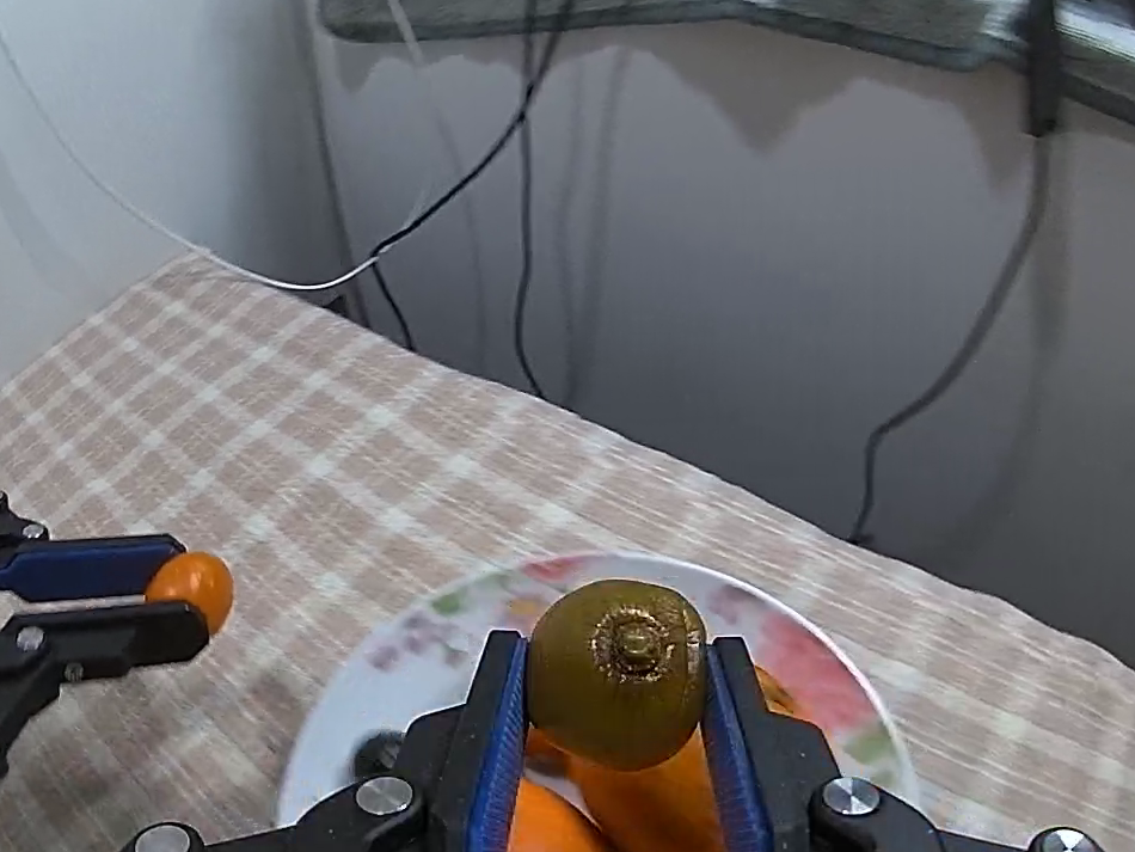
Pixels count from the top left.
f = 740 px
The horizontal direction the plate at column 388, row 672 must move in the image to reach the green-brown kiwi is right.
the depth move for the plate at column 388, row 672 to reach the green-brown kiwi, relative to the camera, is closer
